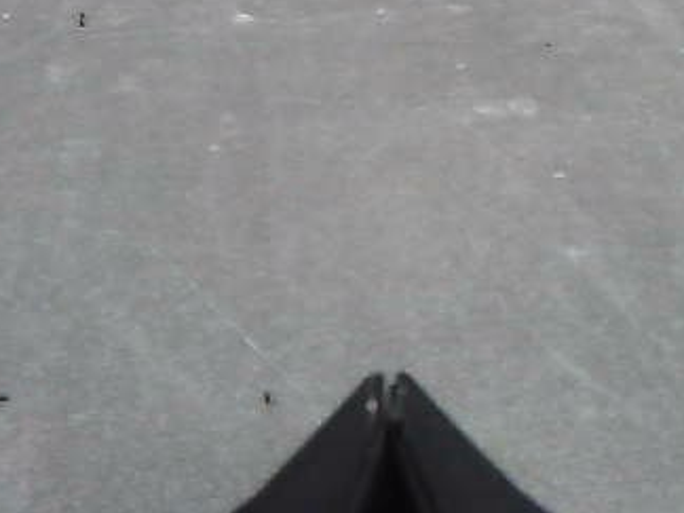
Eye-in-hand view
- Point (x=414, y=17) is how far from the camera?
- The depth is 0.502 m.
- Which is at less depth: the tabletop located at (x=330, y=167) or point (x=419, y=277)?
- Point (x=419, y=277), by the look of it.
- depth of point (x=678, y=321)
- It's about 0.323 m away.
